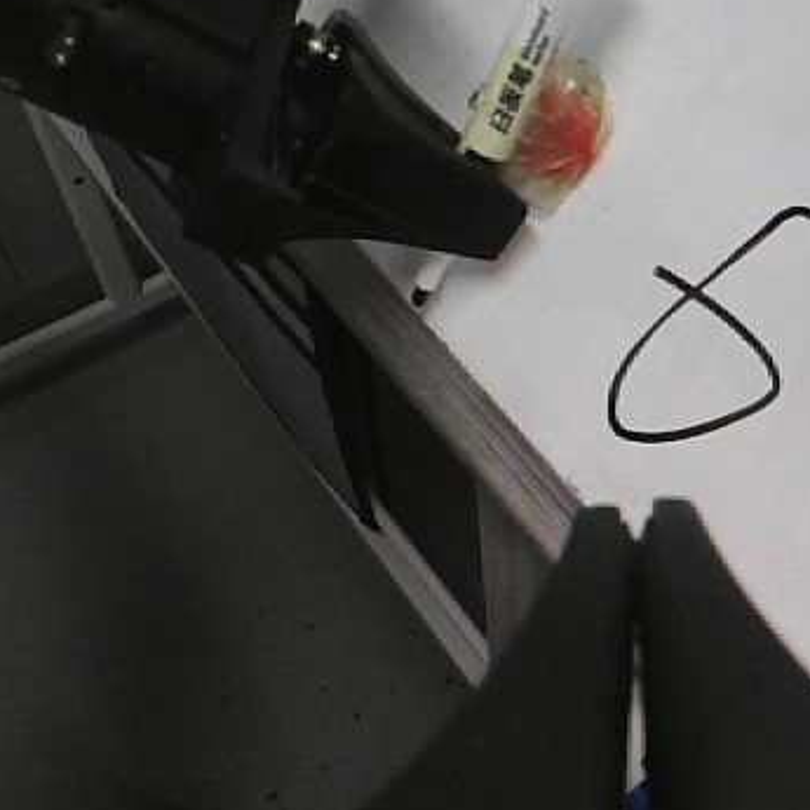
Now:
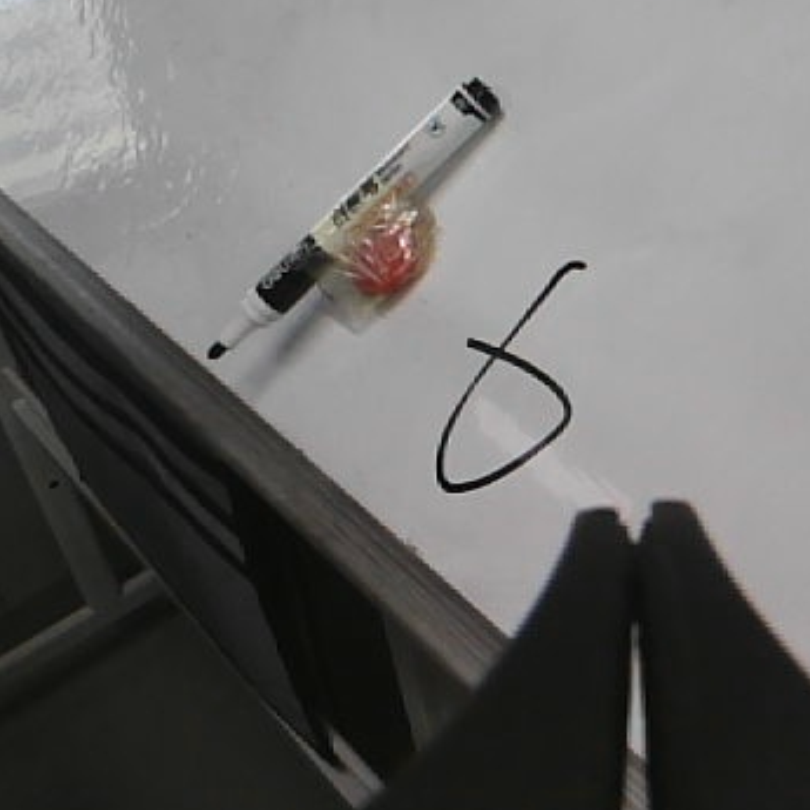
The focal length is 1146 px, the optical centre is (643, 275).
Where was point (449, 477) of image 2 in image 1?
[623, 421]
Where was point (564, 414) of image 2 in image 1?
[771, 386]
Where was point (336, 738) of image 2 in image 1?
[382, 511]
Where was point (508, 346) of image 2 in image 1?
[707, 288]
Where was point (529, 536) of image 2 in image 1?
[715, 512]
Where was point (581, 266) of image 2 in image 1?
[809, 215]
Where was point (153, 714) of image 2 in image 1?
[170, 410]
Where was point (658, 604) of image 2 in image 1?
on the gripper
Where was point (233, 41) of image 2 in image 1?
out of view
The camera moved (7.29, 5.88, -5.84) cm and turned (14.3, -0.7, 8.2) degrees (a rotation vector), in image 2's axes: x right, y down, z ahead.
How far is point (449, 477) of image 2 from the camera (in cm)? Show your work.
Same point in image 1: (623, 421)
Lens distortion: small
With the camera's turn undone = (623, 421) rotated by (-14.3, 0.7, -8.2) degrees = (680, 727)
Disparity in y = 727 - 477 = 250 px
Pixels from centre = 727 - 275 = 452 px
Depth = (focal length * move down - pixels from centre * move ahead) / disparity = (1146 * 5.88 - 452 * (-5.84)) / 250 = (6738.48 - (-2639.68)) / 250 = 9378.16 / 250 = 37.5 cm
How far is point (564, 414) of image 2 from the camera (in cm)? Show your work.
Same point in image 1: (771, 386)
Lens distortion: small
With the camera's turn undone = (771, 386) rotated by (-14.3, 0.7, -8.2) degrees = (829, 665)
Disparity in x = 829 - 564 = 265 px
Pixels from centre = 829 - 643 = 186 px
Depth = (focal length * move right - pixels from centre * move ahead) / disparity = (1146 * 7.29 - 186 * (-5.84)) / 265 = (8354.34 - (-1086.24)) / 265 = 9440.58 / 265 = 35.6 cm
